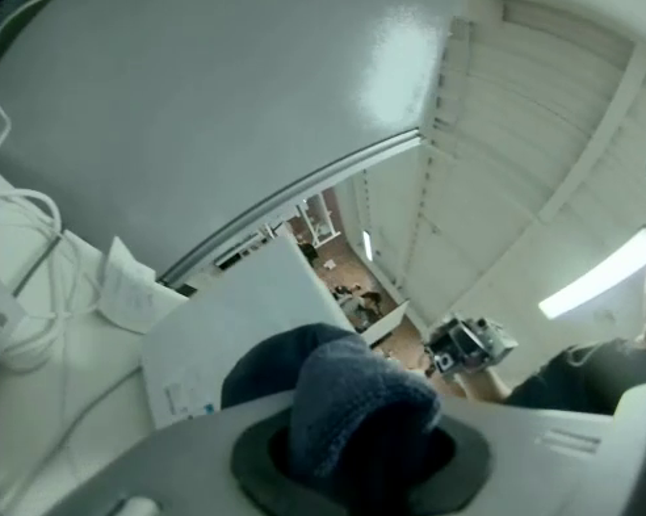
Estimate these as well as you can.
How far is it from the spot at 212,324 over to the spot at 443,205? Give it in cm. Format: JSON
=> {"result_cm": 292.4}
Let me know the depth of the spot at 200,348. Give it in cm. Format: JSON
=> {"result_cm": 17.8}
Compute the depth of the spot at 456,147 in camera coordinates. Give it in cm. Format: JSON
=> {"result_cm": 173.3}
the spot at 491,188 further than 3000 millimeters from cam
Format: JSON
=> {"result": false}
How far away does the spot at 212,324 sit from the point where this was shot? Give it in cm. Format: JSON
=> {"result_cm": 18.8}
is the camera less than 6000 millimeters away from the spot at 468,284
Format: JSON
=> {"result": true}
